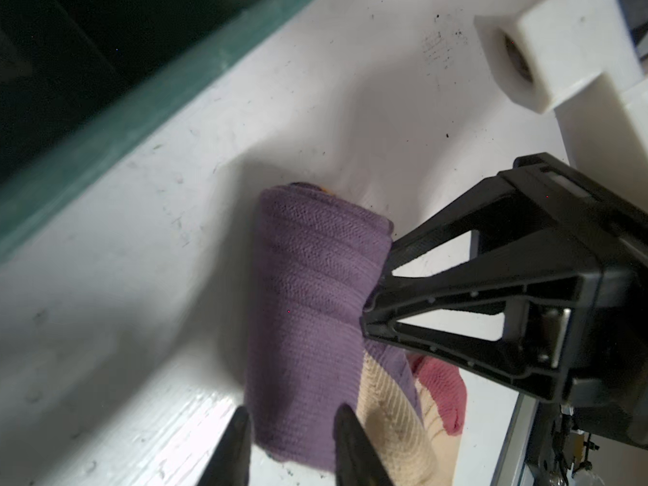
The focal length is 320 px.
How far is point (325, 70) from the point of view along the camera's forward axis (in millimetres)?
173

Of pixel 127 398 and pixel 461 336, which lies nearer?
pixel 127 398

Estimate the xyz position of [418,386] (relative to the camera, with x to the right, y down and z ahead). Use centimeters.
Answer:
(5.4, 7.8, 19.7)

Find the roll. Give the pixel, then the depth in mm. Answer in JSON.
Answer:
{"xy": [312, 293], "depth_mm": 114}

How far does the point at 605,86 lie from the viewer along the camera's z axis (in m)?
0.094

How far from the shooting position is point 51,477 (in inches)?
3.53

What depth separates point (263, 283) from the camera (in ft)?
0.385

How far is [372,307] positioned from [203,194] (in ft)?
0.263

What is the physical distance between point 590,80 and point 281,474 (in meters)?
0.171

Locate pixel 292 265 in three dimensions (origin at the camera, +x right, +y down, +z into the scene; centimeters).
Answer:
(-1.2, 0.8, 11.5)

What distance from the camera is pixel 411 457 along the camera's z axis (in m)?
0.145

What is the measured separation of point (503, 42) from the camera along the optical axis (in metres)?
0.103

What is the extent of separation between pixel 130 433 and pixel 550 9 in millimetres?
169

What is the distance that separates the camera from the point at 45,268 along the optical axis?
0.295ft

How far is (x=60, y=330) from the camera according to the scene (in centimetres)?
9.2

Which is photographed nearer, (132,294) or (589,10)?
(589,10)

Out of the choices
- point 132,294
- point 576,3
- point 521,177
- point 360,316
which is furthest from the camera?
point 521,177

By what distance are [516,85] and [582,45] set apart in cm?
2.0
